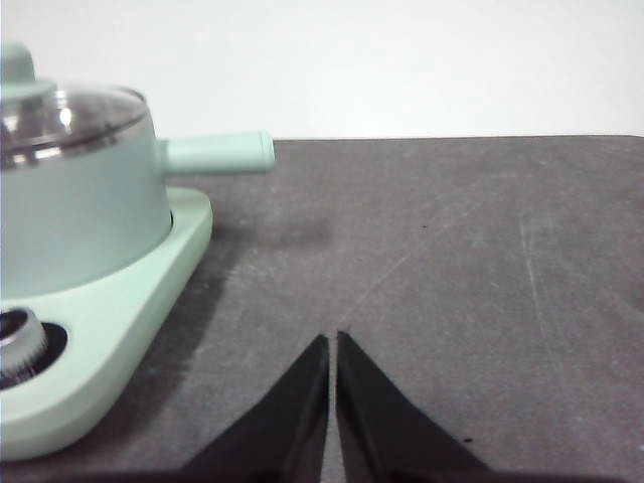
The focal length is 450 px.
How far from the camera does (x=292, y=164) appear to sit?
623 millimetres

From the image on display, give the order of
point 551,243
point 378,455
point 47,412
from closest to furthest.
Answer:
1. point 378,455
2. point 47,412
3. point 551,243

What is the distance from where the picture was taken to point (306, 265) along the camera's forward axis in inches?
15.87

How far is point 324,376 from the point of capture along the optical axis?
4.04 inches

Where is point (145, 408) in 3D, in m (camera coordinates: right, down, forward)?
(-0.110, 0.100, 0.272)

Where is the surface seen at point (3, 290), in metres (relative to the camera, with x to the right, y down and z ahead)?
(-0.196, 0.030, 0.273)

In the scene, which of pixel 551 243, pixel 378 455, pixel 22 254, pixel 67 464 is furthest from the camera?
pixel 551 243

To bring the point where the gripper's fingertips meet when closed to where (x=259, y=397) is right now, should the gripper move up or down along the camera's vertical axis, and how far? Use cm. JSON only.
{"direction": "down", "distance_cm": 6.6}

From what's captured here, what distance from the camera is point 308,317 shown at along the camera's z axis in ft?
1.117

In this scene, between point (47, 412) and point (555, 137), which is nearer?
point (47, 412)

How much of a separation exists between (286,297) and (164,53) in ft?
1.636

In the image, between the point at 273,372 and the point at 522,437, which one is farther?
the point at 273,372

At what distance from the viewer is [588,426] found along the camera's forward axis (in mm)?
253

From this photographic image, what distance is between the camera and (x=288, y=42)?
0.662 m

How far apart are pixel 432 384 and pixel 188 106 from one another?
0.597 m

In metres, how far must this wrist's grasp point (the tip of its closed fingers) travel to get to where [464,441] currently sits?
0.164

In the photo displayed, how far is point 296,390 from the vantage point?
3.54 inches

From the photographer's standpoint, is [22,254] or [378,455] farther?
[22,254]

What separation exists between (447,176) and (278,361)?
1.193ft

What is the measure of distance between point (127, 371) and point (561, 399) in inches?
9.89

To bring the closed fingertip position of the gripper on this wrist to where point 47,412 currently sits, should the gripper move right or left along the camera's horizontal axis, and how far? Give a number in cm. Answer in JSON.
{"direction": "left", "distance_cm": 13.1}

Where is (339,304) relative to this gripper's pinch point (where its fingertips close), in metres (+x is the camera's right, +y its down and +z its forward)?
(0.006, 0.021, 0.231)

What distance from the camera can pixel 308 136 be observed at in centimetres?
72.2

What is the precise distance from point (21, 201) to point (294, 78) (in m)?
0.499

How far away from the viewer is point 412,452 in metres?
0.070

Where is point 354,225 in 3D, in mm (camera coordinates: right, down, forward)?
(25, -15, 466)
